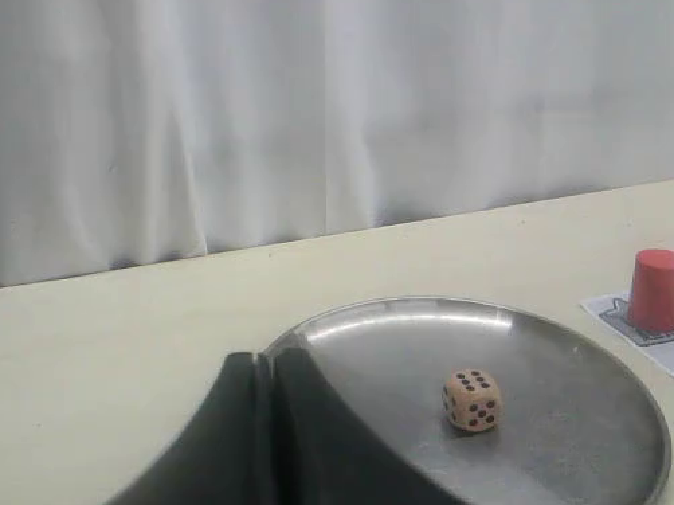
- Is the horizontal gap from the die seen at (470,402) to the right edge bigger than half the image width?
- no
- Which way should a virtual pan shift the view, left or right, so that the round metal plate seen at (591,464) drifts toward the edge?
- left
